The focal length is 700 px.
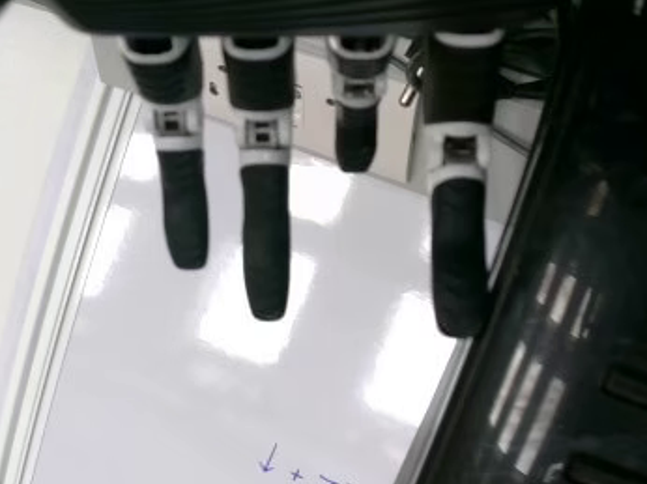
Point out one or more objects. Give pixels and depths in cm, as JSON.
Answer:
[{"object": "oven", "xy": [591, 385], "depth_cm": 6.9}]

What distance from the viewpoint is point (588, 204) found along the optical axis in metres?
0.069

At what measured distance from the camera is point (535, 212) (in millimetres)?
72

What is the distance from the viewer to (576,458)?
70mm

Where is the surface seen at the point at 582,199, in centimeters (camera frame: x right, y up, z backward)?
(2.7, 0.4, -7.0)

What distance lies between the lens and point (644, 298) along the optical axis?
67 mm

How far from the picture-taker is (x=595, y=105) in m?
0.069

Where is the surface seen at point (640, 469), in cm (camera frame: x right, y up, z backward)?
(3.3, -2.4, -6.7)

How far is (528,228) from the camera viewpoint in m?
0.072

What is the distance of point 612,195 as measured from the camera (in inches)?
2.69

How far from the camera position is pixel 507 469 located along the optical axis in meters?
0.072
